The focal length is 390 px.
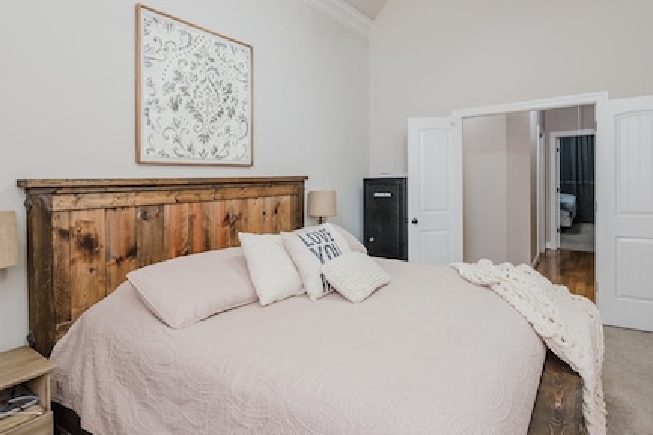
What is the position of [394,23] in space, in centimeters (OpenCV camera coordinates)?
(80, -228, 445)

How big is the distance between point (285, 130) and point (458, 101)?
200cm

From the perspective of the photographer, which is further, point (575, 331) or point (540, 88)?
point (540, 88)

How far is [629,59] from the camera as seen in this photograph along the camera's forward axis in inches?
133

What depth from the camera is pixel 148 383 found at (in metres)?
1.57

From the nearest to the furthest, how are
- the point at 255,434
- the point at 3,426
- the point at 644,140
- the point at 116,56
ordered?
the point at 255,434 < the point at 3,426 < the point at 116,56 < the point at 644,140

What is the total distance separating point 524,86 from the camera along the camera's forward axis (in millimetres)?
3829

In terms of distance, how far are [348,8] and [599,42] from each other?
2.41 m

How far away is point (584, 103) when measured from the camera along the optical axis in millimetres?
3549

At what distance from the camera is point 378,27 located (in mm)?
4551

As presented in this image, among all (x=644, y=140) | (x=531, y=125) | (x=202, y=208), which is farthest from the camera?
(x=531, y=125)

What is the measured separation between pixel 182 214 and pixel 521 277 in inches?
78.8

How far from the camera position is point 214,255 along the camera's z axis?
7.35 feet

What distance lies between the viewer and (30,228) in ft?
6.13

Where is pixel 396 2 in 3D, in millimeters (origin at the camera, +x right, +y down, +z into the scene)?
(808, -2509, 4403)

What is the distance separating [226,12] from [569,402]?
3.05 m

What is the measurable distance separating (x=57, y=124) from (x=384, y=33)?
12.1ft

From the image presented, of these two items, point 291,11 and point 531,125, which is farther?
point 531,125

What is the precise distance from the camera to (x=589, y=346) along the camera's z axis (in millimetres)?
1738

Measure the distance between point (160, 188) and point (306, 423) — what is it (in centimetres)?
169

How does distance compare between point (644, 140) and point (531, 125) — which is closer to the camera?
point (644, 140)

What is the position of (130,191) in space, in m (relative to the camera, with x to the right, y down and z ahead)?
(-1.11, -0.15, 2.19)

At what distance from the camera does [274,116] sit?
3310 mm
